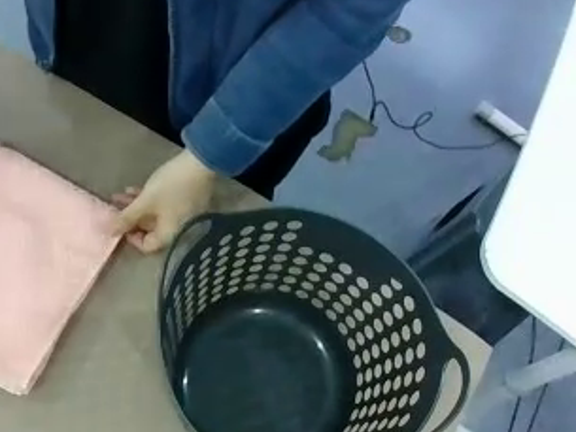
The point at <329, 304> has a depth from the camera of 72 cm.
Of the two, the point at <399, 242> and the point at <204, 344>, the farther is the point at <399, 242>.
Comparing the point at <554, 400> and the point at <410, 89>, the more distant object is the point at <410, 89>.
In camera coordinates, the point at <348, 53> has a depth of 63 cm.
A straight line from the point at <399, 242> to the point at <410, 89> would be 55 cm long.
Relative to the camera, the point at <59, 431> sits at a depth of 67 cm.
